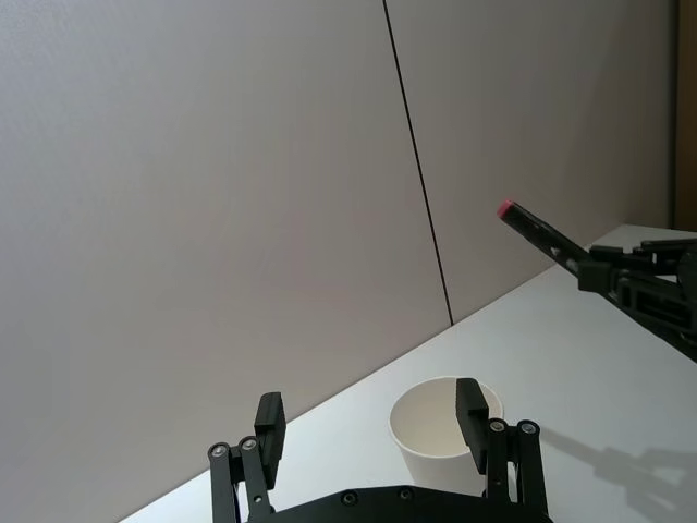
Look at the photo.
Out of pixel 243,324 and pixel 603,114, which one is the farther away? Pixel 603,114.
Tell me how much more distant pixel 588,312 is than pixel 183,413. ~0.093 m.
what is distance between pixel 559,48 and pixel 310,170 ~0.395 m.
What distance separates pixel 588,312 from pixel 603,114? ~0.321 m.
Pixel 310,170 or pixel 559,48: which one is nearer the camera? Pixel 310,170.
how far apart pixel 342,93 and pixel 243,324 ~0.256 m.
